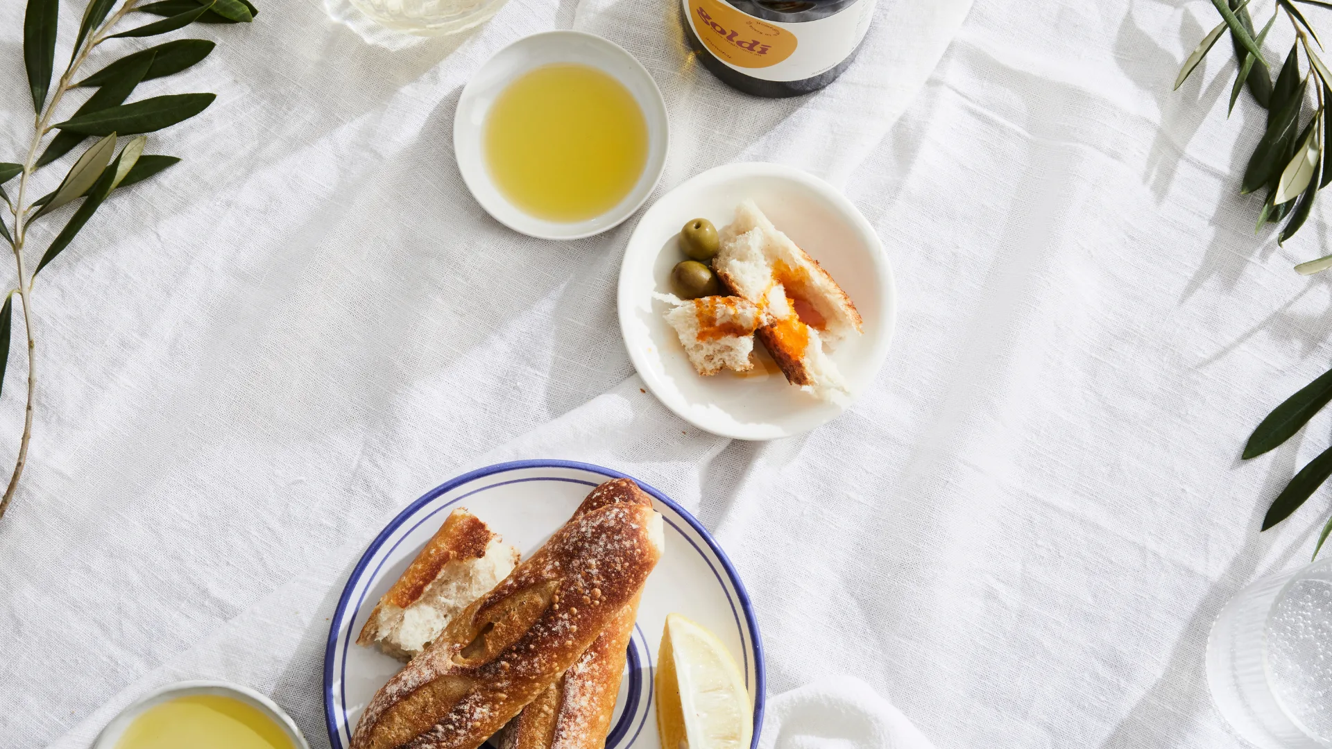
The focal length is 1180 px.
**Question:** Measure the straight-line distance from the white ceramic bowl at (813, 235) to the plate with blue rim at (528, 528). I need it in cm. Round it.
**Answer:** 19

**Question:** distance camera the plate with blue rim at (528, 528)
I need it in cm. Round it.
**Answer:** 54

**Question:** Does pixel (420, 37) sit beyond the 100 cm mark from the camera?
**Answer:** no

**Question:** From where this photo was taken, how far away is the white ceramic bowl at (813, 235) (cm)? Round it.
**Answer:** 56

